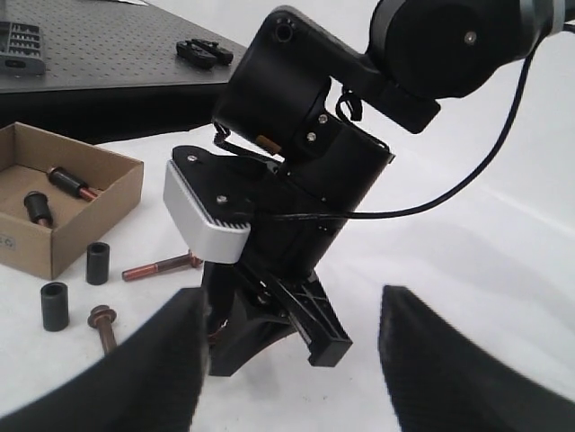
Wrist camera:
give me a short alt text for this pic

A black robot arm with a gripper reaches down to a white table beside loose bolts, black sleeves and a cardboard box.

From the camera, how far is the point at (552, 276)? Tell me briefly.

The camera is 22.5 inches from the point at (552, 276).

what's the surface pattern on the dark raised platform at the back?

a grid of small holes

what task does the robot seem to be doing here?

It looks like it's handling bolts and black sleeves, probably fitting them together and putting them in the box.

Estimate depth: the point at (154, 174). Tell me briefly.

Depth: 21.8 inches.

